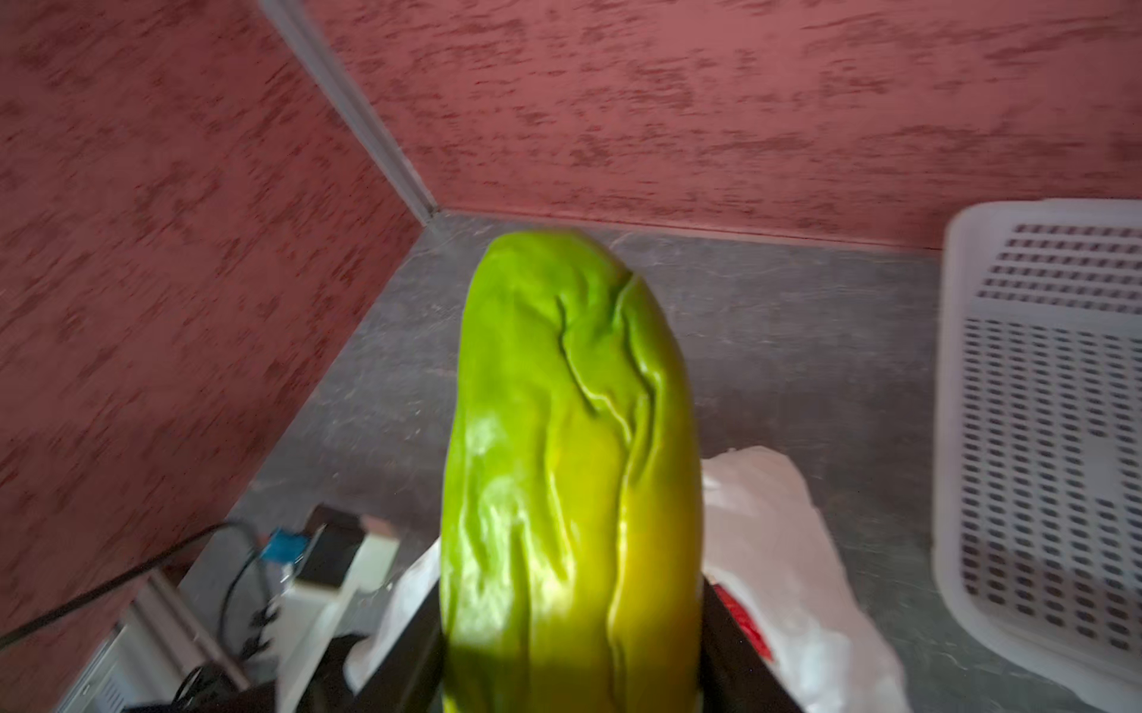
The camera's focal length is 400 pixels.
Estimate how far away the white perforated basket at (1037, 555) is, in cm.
29.4
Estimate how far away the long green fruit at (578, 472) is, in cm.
7.7
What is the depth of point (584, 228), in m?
0.680
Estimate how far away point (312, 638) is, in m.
0.211
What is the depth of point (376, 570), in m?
0.228
